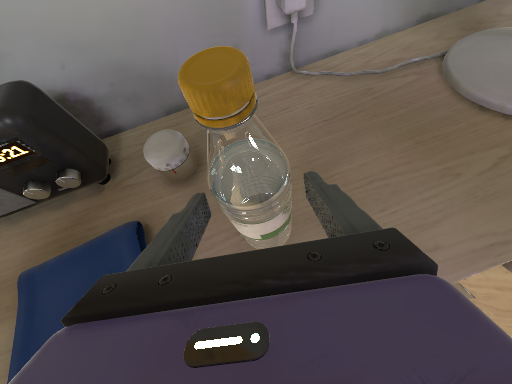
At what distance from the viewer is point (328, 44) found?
1.366 feet

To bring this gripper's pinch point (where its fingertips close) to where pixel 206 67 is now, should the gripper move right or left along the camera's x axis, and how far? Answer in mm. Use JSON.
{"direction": "left", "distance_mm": 20}

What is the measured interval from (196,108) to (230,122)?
0.015m

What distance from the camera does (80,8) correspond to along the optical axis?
27.0 cm

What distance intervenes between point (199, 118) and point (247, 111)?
22 millimetres

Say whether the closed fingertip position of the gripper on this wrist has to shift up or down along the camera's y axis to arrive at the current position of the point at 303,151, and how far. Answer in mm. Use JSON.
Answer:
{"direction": "up", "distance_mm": 66}

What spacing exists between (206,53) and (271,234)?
14.9 centimetres

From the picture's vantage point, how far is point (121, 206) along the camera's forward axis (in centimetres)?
32.8

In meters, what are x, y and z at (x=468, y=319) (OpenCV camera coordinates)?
(0.041, 0.025, 0.040)

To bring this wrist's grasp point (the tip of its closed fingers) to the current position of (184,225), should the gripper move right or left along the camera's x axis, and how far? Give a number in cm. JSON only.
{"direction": "left", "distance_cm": 4.6}

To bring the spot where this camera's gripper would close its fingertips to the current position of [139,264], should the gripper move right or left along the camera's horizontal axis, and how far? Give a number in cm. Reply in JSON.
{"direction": "left", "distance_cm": 5.6}

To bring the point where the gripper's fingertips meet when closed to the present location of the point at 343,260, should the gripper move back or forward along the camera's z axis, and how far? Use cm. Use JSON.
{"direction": "back", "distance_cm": 12.4}

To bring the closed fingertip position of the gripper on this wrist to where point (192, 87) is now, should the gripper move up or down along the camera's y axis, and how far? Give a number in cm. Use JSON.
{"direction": "up", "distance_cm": 4.3}

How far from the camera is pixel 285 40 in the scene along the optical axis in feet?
1.259

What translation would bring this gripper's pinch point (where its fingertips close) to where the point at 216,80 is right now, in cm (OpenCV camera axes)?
(-1.5, -4.6, -10.5)

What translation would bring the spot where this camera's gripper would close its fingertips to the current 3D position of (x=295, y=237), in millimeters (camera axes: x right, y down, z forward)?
(50, 55, 77)

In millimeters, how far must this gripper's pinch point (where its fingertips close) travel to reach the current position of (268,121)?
219

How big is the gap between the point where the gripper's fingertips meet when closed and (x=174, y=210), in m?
0.175

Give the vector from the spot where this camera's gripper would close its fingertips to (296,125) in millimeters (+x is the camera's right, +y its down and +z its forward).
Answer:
(69, -115, 164)

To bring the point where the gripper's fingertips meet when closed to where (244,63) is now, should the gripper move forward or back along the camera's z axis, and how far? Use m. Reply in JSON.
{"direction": "back", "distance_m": 0.103}
